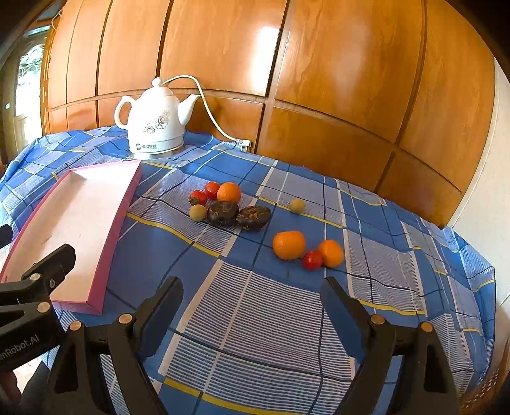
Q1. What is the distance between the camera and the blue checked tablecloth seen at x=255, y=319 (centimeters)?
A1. about 17.6 cm

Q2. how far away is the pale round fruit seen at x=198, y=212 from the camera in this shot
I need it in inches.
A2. about 10.3 in

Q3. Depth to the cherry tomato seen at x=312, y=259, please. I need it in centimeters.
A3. about 23.4 cm

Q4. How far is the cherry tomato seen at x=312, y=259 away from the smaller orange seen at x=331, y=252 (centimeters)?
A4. about 3.1 cm

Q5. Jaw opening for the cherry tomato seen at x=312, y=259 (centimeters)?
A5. about 2.7 cm

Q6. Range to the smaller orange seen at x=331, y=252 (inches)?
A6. about 9.5 in

